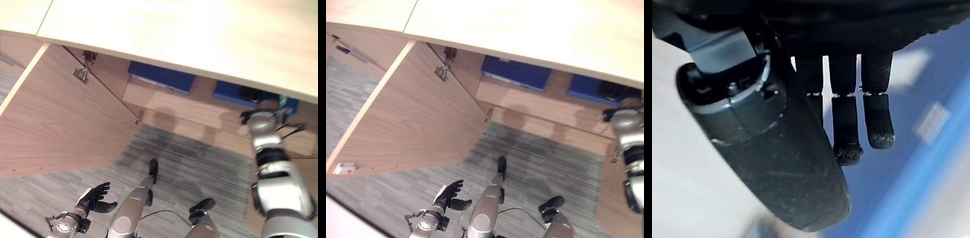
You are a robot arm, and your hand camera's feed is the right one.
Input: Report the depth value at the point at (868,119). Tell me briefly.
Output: Relative to the camera, the point at (868,119) sits at a depth of 5.4 inches.
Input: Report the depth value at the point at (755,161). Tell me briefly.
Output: Relative to the camera, the point at (755,161) sits at a depth of 2.5 inches.
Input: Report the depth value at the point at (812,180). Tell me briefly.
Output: Relative to the camera, the point at (812,180) sits at a depth of 3.0 inches.
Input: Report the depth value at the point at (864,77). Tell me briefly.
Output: Relative to the camera, the point at (864,77) sits at a depth of 5.6 inches.
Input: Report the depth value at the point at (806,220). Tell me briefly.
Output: Relative to the camera, the point at (806,220) sits at a depth of 3.5 inches.
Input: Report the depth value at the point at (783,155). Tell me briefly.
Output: Relative to the camera, the point at (783,155) sits at a depth of 2.5 inches.
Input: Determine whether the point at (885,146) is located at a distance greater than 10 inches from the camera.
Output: Nope.
